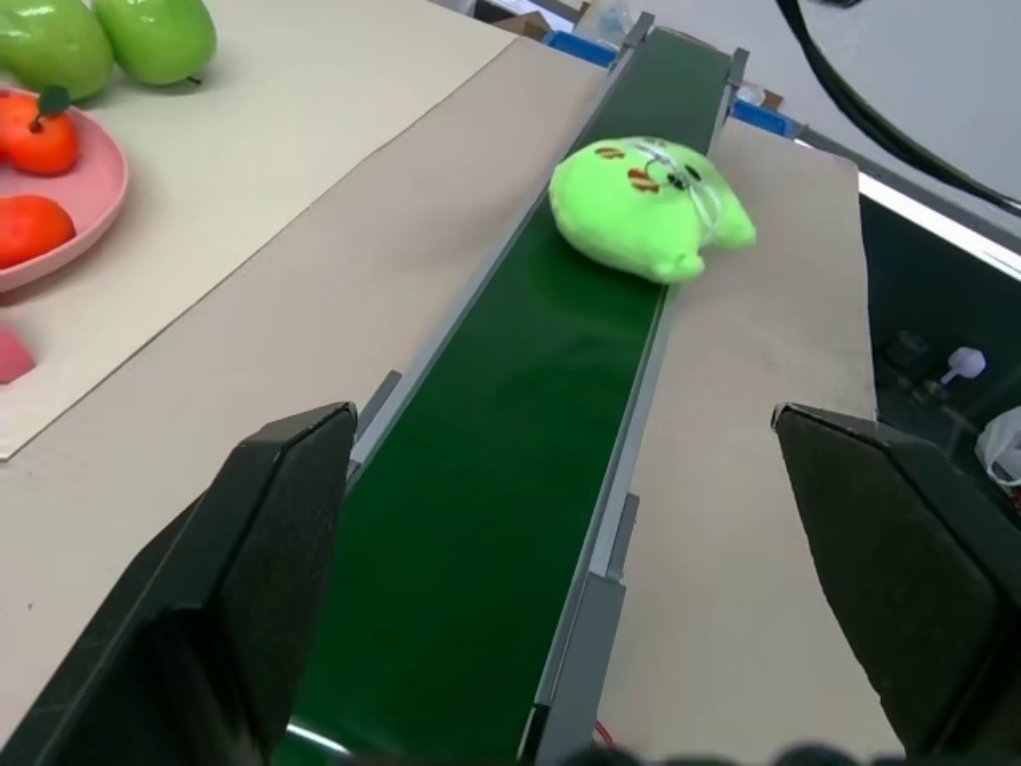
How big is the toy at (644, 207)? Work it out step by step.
Real size ≈ 7.7 cm
Edges: (604, 139), (687, 279)
Size in pixels = √((687 − 604)² + (279 − 139)²) = 163 px
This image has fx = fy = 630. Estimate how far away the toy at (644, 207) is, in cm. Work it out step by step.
Depth = focal length × real size / size in pixels = 630 × 7.7 / 163 = 29.8 cm
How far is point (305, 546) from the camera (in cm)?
7.9
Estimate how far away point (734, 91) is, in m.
0.506
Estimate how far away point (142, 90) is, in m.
0.450
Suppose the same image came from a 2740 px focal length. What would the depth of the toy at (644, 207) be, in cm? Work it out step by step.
Depth = focal length × real size / size in pixels = 2740 × 7.7 / 163 = 129.4 cm
